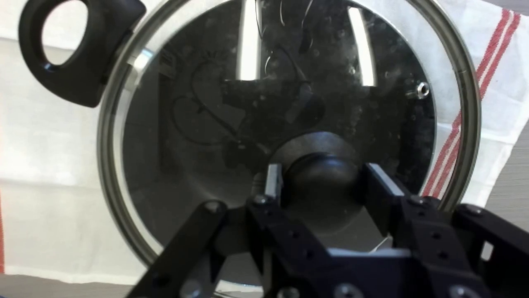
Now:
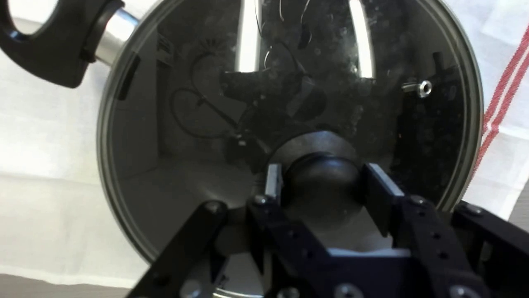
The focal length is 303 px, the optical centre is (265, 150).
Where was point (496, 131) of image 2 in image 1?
hidden
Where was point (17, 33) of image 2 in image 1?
[50, 65]
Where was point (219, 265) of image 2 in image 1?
on the gripper
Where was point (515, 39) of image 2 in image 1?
[479, 51]
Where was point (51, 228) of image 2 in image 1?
[66, 231]
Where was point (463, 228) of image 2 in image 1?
on the gripper
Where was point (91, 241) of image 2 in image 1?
[102, 242]
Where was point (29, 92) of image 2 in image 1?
[46, 108]
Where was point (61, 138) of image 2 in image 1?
[75, 149]
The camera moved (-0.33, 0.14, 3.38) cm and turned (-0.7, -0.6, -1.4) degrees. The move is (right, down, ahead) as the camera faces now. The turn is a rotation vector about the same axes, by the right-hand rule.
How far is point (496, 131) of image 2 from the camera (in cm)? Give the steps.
Match in image 1: hidden, so can't triangulate
Estimated depth ≈ 33.4 cm
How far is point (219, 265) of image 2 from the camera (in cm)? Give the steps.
Match in image 1: it moves with the camera, so can't triangulate
Estimated depth ≈ 11.6 cm
